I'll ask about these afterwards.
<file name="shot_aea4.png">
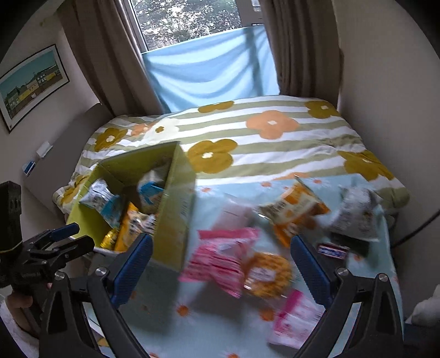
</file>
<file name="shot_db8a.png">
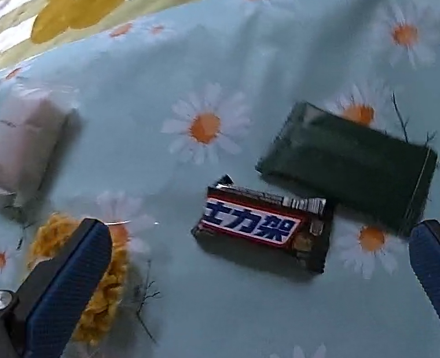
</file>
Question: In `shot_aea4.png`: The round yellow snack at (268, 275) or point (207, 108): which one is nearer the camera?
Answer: The round yellow snack at (268, 275), I think.

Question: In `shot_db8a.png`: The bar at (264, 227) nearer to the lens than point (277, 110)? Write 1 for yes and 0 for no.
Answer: 1

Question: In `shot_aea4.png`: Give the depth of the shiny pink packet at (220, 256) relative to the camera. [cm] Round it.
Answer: Around 23 centimetres.

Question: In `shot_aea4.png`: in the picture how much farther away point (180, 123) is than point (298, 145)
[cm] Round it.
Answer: 35 centimetres farther.

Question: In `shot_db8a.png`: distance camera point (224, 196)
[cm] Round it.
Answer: Estimated at 20 centimetres.

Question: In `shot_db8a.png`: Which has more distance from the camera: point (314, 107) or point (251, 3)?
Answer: I think point (251, 3).

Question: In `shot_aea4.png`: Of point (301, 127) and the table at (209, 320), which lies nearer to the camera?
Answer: Going with the table at (209, 320).

